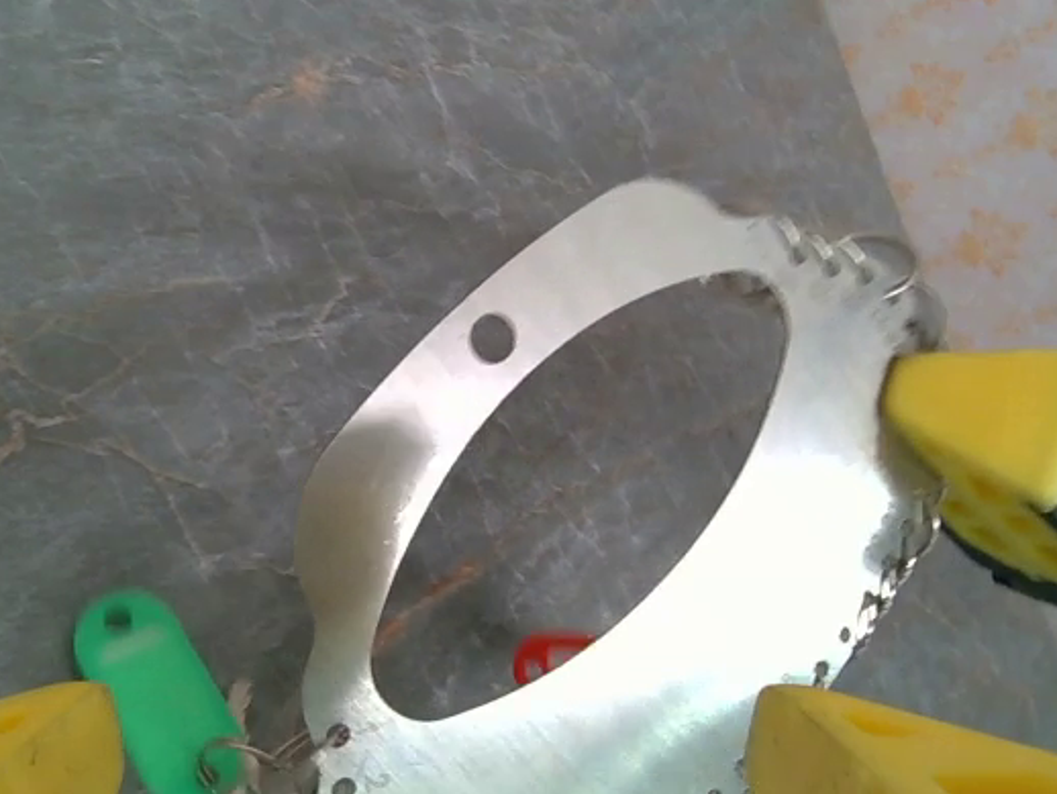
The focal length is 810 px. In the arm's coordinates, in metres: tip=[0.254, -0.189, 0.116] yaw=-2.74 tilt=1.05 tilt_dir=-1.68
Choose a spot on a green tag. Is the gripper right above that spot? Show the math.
Green tag: pixel (160, 690)
Where the gripper would land: (150, 740)
Error right in the image ~ 0.001 m
Error up in the image ~ 0.009 m
Image right, in the arm's axes = (cos(yaw), sin(yaw)) = (cos(-2.74), sin(-2.74)) = (-0.920, -0.391)
Image up, in the arm's axes = (-sin(yaw), cos(yaw)) = (0.391, -0.920)
Move = error right * image right + error up * image up = 0.001 * (-0.920, -0.391) + 0.009 * (0.391, -0.920) = (0.003, -0.009) m
Target = tip + move = (0.254, -0.189) + (0.003, -0.009) = (0.257, -0.198) m
Length of the move = sqrt(0.003**2 + (-0.009)**2) = 0.009 m
Lined up (within 0.02 m)? 0.009 < 0.02, so yes
